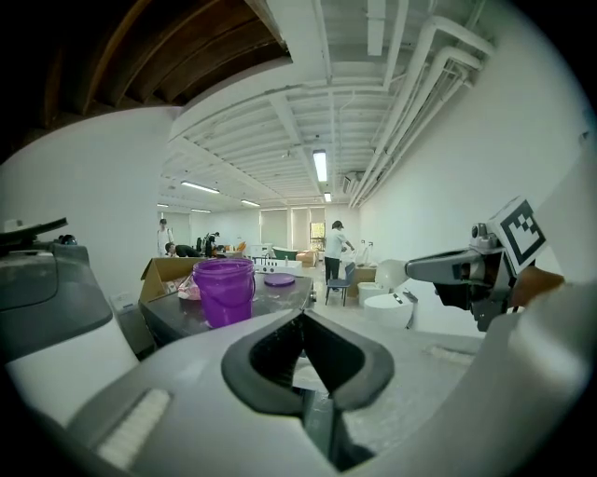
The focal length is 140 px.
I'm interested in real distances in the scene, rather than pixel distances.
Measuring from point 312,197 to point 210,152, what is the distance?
3206mm

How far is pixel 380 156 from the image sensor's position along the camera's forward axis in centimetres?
184.1

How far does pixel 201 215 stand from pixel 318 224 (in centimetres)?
428.7

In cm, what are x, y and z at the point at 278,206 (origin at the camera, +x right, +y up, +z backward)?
(-74.9, 114.9, -471.0)

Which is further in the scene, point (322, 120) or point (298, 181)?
point (298, 181)

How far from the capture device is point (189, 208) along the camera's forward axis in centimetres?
403.9

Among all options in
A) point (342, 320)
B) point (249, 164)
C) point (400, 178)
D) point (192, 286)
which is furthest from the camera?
point (249, 164)

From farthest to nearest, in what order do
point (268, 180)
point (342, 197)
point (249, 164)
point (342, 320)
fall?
1. point (342, 197)
2. point (268, 180)
3. point (249, 164)
4. point (342, 320)

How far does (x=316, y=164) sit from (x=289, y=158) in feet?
2.459

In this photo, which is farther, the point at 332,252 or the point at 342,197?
the point at 342,197

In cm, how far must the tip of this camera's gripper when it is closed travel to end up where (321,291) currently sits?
323.6

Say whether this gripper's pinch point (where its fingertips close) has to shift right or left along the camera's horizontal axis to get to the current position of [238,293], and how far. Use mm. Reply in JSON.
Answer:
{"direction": "left", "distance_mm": 159}

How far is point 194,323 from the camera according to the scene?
300 millimetres

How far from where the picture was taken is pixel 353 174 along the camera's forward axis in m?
3.071

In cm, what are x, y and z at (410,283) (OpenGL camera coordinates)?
(155.5, -61.8, -165.0)

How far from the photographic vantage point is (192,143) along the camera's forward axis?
1.719 metres

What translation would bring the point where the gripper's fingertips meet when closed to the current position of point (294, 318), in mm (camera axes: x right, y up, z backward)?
(-12, -3, 16)

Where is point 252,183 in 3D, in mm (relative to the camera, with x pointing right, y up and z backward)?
(-1327, 1577, -3638)

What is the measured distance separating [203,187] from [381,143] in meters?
3.752

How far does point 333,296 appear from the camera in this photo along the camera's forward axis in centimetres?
280.2

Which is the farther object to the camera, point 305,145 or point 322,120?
point 305,145

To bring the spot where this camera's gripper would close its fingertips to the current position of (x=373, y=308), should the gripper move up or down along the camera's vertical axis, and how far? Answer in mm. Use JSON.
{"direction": "down", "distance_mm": 813}

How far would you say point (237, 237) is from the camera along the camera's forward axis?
4.720m

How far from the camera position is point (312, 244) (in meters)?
4.782

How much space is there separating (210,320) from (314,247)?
4.534 meters

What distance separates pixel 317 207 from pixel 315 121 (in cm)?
320.7

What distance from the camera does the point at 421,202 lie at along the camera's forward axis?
1472mm
